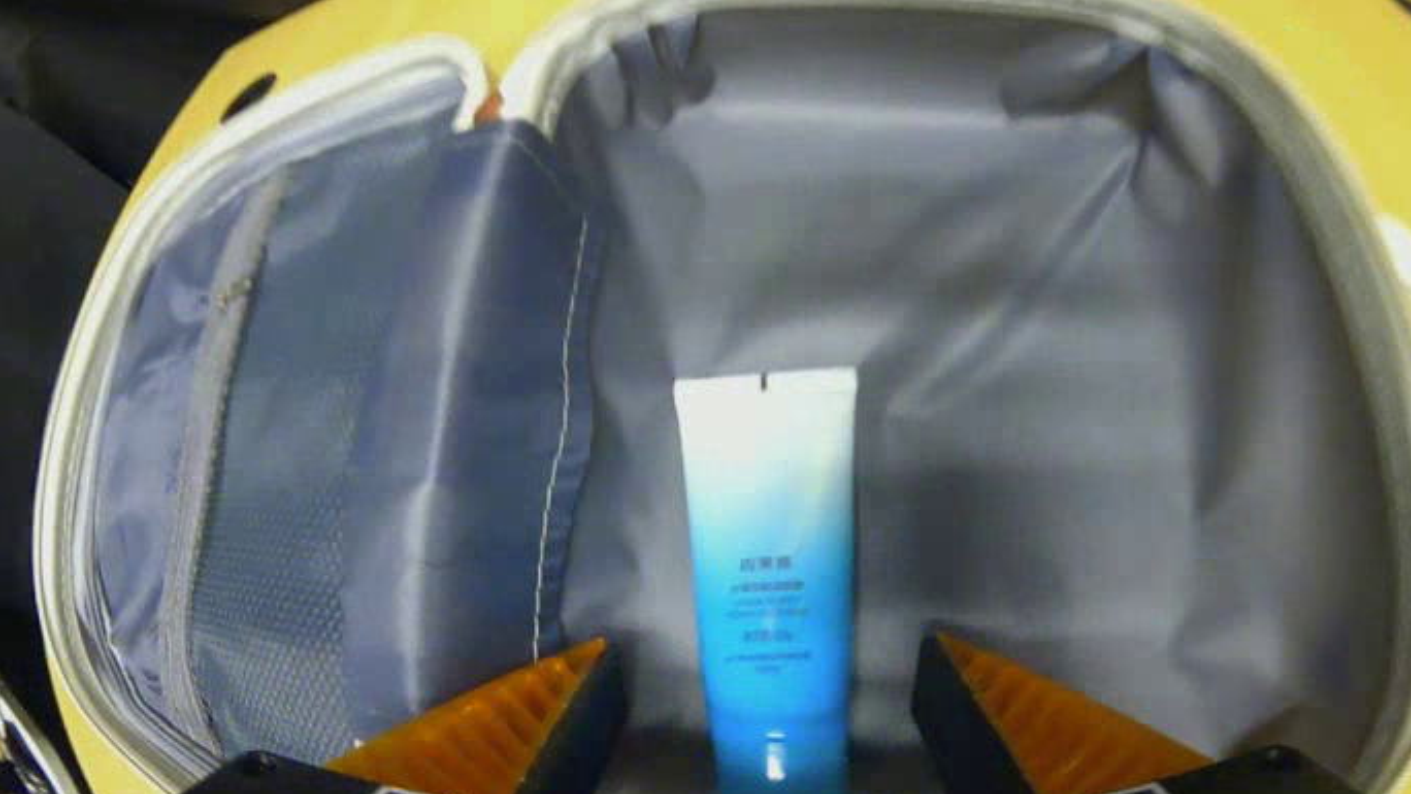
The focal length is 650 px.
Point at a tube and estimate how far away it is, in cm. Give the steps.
Position in the image: (774, 658)
Opposite edges: (696, 597), (853, 589)
Span in pixels = sqrt((853 - 696)^2 + (597 - 589)^2) = 157 px
Real span: about 3.1 cm
Distance from the camera = focal length * real span / span in pixels = 650 * 3.1 / 157 = 12.8 cm
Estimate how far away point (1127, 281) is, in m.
0.172
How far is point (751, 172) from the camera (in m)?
0.190
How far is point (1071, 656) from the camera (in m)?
0.141
